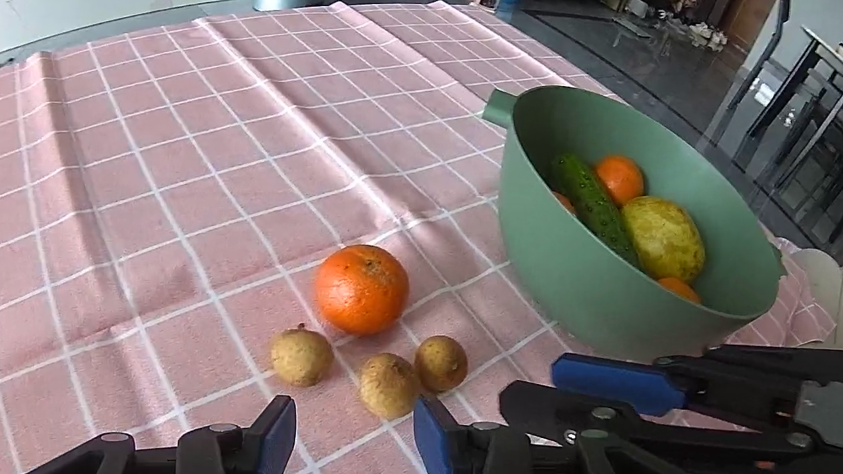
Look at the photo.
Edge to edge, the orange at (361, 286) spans 0.042 metres.
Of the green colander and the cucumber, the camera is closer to the green colander.
